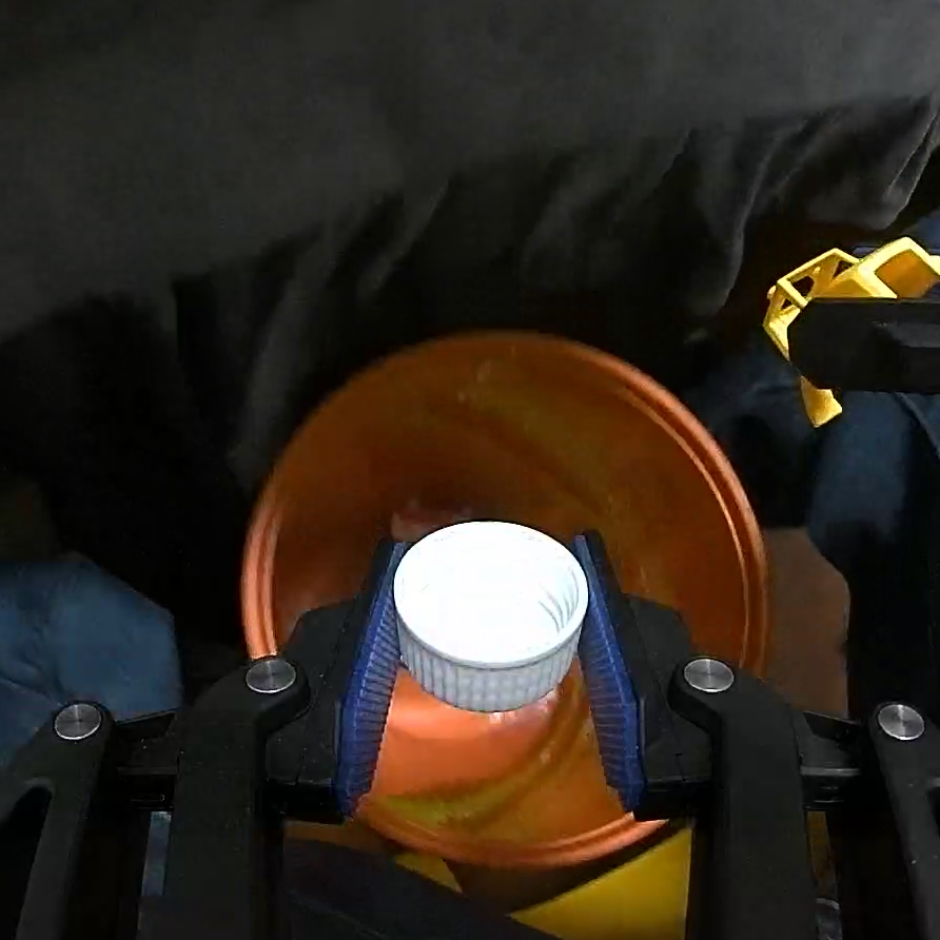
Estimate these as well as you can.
Suppose the arm on whichever side of the frame is closer handles the orange bin near (658, 454). Is that the left-side arm?
A: no
B: yes
Answer:
A: no
Would a person facing the camera need to reach to their left to get the orange bin near (658, 454)?
A: no
B: yes
Answer:
B: yes
